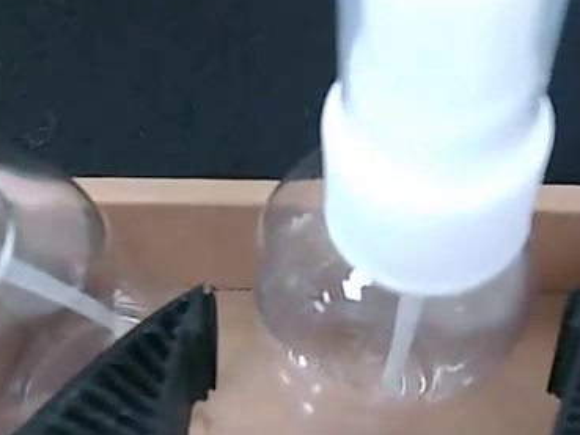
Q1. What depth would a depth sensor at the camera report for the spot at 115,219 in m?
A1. Roughly 0.156 metres.

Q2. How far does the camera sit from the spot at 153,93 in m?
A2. Depth: 0.213 metres.

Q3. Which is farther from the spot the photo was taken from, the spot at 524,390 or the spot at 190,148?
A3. The spot at 190,148 is the farther one.

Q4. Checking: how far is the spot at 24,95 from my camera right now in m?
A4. 0.212 metres.

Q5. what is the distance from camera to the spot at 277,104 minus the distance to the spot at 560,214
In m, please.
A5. Just about 0.063 metres.

